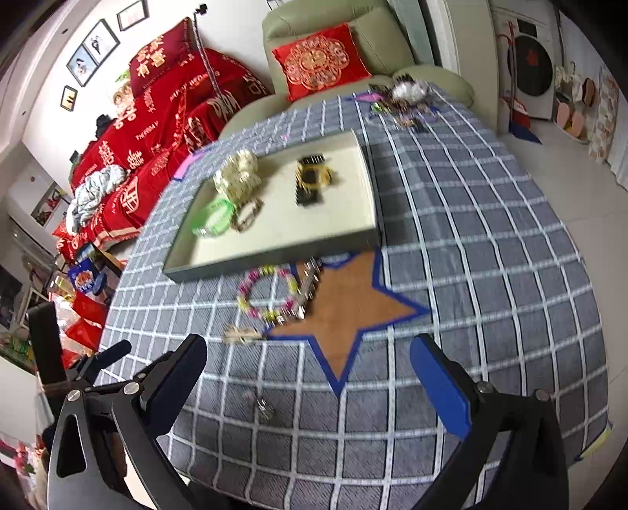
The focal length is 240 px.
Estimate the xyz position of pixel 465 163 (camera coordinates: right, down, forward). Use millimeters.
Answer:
(213, -142, 252)

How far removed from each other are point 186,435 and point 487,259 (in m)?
0.360

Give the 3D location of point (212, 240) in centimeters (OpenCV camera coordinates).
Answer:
(-14.2, -4.1, 33.8)

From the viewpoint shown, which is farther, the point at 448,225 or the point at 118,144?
the point at 118,144

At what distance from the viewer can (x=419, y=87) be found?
0.326 metres

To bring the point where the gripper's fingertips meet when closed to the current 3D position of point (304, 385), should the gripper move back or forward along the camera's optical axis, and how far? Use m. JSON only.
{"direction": "forward", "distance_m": 0.061}

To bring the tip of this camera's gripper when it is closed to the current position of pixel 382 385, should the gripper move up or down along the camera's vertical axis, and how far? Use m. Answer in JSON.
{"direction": "down", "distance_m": 0.056}

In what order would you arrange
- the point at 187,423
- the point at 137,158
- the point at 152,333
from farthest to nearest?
the point at 137,158, the point at 152,333, the point at 187,423

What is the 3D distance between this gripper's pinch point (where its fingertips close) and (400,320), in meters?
0.098

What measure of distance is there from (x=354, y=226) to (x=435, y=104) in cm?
36.3

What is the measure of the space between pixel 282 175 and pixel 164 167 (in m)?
1.160

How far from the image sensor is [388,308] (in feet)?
0.655

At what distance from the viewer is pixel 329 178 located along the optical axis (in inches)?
11.99

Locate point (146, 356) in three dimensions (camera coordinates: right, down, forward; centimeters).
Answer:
(-23.2, 12.7, 27.3)

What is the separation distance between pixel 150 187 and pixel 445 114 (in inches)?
58.98

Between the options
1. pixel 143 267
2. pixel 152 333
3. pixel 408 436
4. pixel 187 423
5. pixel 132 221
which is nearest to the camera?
pixel 408 436

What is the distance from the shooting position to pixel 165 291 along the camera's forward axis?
326mm

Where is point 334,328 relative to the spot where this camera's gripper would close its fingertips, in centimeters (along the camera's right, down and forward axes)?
(2.3, 1.7, 7.9)

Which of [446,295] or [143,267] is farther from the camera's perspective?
[143,267]

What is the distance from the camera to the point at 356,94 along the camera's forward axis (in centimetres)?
47.6

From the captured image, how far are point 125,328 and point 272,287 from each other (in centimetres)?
30.1

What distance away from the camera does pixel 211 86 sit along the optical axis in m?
0.935

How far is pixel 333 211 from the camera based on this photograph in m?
0.281

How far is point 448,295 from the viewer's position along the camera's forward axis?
183 mm

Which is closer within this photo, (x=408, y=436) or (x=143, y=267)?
(x=408, y=436)

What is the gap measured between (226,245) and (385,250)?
0.209m

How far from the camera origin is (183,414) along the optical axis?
208 mm
